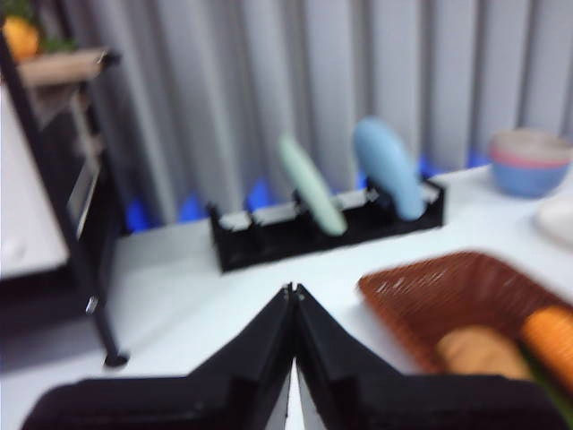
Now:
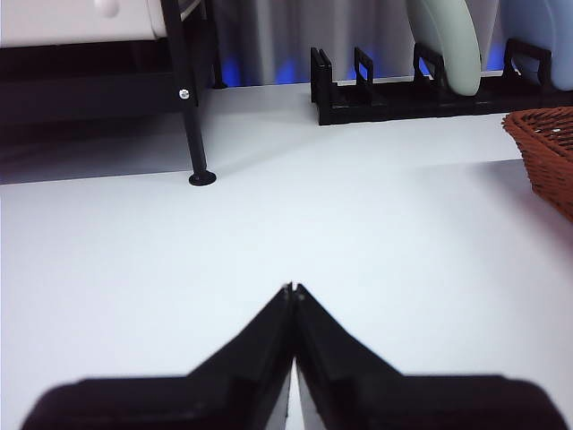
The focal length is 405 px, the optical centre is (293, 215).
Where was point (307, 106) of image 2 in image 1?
[209, 250]
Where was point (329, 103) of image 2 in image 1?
[226, 256]
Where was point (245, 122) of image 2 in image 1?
[153, 279]
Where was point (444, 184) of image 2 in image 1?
hidden
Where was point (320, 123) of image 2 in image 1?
[222, 270]
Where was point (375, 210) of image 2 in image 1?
hidden
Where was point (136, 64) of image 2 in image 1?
[46, 286]
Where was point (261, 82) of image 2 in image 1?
[166, 222]
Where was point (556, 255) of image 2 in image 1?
hidden
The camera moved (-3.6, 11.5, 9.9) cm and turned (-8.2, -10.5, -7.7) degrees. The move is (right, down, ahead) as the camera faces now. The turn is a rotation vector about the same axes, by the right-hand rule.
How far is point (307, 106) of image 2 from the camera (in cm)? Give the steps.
Same point in image 1: (209, 250)
Lens distortion: small
Corrected for the turn = (209, 250) rotated by (8.2, 10.5, 7.7) degrees = (284, 185)
Disparity in y = 185 - 106 = 79 px
Pixels from centre = 185 - 215 = -30 px
Depth = (focal length · move down - pixels from centre · move ahead) / disparity = (405 · 11.5 - (-30) · 9.9) / 79 = (4657.5 - (-297)) / 79 = 4954.5 / 79 = 62.7 cm
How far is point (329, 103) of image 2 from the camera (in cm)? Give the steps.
Same point in image 1: (226, 256)
Lens distortion: small
Corrected for the turn = (226, 256) rotated by (8.2, 10.5, 7.7) degrees = (300, 194)
Disparity in y = 194 - 103 = 91 px
Pixels from centre = 194 - 215 = -21 px
Depth = (focal length · move down - pixels from centre · move ahead) / disparity = (405 · 11.5 - (-21) · 9.9) / 91 = (4657.5 - (-207.9)) / 91 = 4865.4 / 91 = 53.5 cm
